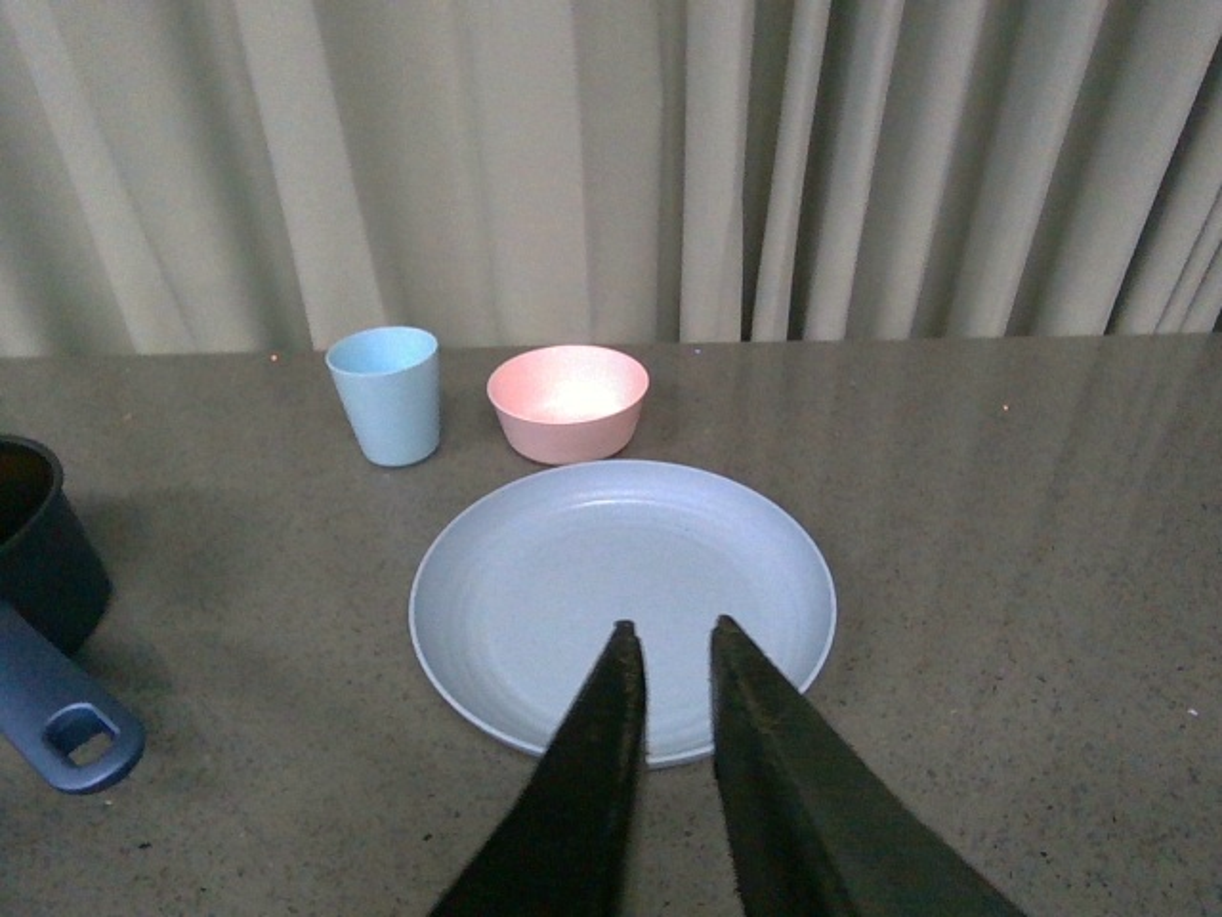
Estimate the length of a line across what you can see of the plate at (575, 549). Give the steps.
True size ≈ 21.5 cm
Edges: (412, 590), (832, 630)
Apparent size = √((832 - 412)² + (630 - 590)²) = 422 px
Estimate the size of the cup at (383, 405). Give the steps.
True size ≈ 10.1 cm
Edges: (381, 327), (386, 464)
Apparent size = √((386 - 381)² + (464 - 327)²) = 137 px
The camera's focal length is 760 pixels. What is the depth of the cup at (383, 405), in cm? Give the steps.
Depth = focal length · true size / apparent size = 760 · 10.1 / 137 = 56.0 cm
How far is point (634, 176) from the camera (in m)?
0.64
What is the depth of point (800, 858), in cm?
6.6
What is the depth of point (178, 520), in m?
0.50
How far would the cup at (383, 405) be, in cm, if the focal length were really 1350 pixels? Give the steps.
Depth = focal length · true size / apparent size = 1350 · 10.1 / 137 = 99.5 cm
